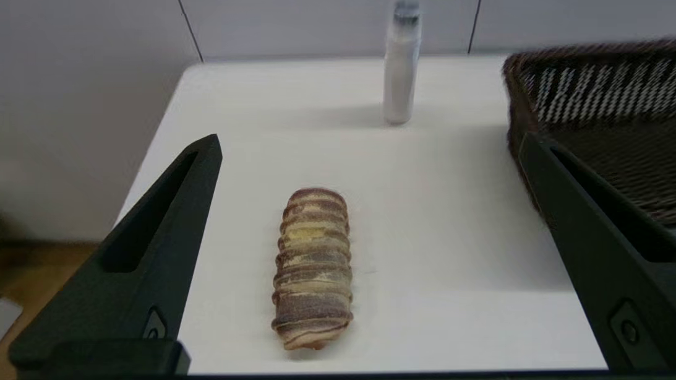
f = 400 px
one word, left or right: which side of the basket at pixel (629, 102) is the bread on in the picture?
left
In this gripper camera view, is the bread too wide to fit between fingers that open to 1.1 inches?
Yes
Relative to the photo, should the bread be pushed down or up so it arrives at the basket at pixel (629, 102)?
up
